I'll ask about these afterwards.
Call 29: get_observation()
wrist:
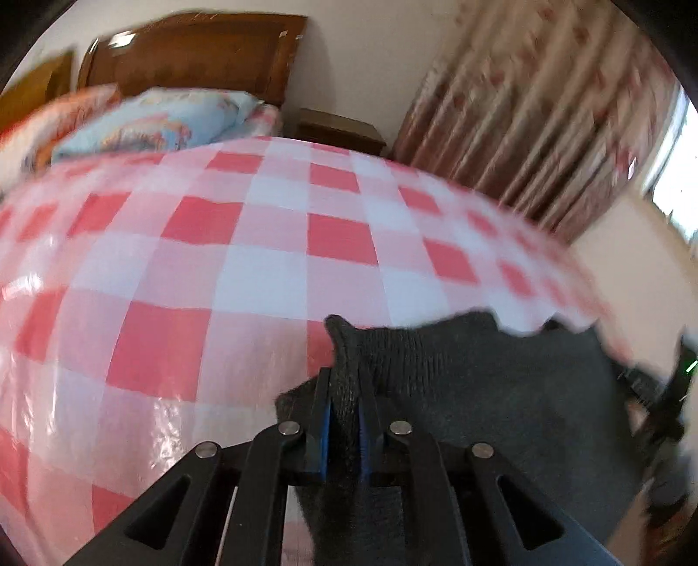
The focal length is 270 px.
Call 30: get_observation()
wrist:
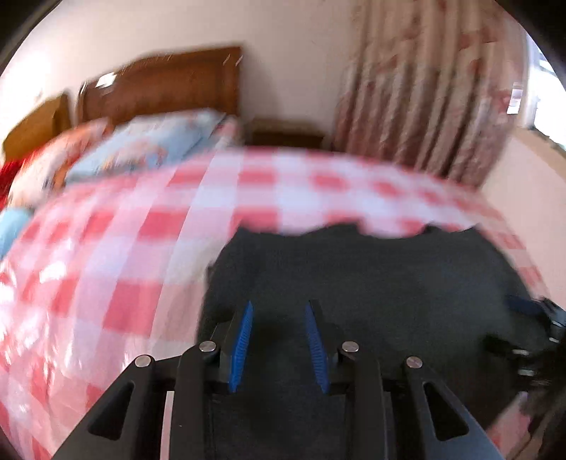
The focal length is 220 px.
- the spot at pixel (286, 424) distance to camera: 10 cm
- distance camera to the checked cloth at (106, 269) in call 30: 17 cm
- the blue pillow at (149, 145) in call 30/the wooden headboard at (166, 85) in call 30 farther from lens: The wooden headboard
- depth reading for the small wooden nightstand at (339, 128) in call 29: 110 cm
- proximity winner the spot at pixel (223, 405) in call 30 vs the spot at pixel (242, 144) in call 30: The spot at pixel (223, 405) in call 30
